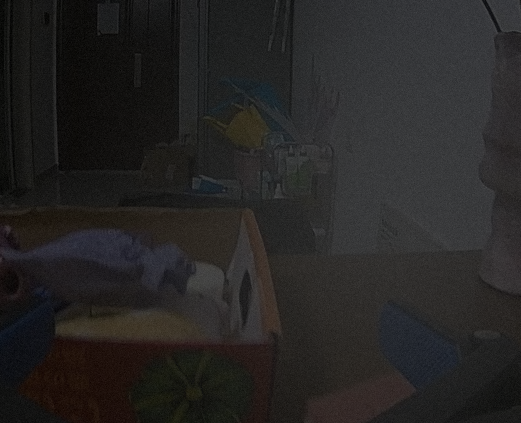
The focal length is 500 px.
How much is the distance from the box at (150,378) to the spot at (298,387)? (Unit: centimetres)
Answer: 11.3 centimeters
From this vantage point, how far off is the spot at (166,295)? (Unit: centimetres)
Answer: 26.1 centimeters
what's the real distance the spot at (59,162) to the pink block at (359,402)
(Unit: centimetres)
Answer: 477.4 centimeters
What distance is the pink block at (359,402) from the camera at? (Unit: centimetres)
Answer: 23.0 centimeters
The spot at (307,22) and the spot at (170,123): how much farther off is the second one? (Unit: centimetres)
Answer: 218.2 centimeters
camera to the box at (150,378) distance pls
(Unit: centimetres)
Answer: 21.6 centimeters
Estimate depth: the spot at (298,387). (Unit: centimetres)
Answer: 29.6 centimeters
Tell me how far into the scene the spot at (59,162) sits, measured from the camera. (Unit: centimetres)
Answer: 453.3 centimeters
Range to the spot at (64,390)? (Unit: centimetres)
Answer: 21.5 centimeters
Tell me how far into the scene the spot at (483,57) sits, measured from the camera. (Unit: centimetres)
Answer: 87.3 centimeters
